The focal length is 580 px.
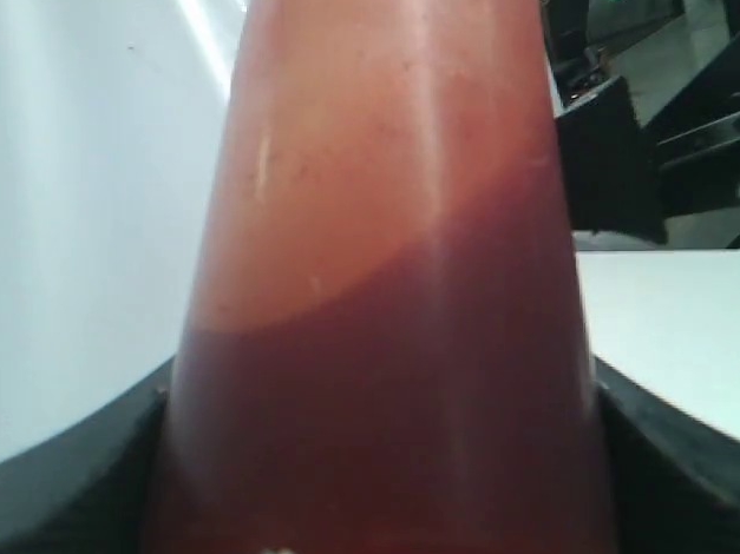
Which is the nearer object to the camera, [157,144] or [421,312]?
[421,312]

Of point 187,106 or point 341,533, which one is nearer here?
point 341,533

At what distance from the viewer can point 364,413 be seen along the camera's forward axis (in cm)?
7.3

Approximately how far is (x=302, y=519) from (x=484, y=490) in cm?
2.3

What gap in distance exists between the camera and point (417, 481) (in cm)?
7.2

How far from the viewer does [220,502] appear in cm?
7.8

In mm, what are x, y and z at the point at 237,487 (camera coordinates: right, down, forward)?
(-17, 27, 77)

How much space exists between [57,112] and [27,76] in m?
0.03

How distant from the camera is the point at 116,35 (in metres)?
0.47

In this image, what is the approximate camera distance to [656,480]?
0.268 feet

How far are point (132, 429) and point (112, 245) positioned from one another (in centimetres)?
46.3

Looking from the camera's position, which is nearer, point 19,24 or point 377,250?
point 377,250

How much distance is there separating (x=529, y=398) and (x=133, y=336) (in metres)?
0.52

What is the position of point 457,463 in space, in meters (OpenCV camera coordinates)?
(0.011, 0.023, 0.073)

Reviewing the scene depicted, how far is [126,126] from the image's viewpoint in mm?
489

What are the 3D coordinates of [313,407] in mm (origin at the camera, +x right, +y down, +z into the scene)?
(-7, 16, 74)

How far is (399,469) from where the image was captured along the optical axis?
0.238 ft

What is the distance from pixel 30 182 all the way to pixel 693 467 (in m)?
0.49

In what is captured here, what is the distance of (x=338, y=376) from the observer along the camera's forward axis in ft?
0.24

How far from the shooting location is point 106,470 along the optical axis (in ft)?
0.26
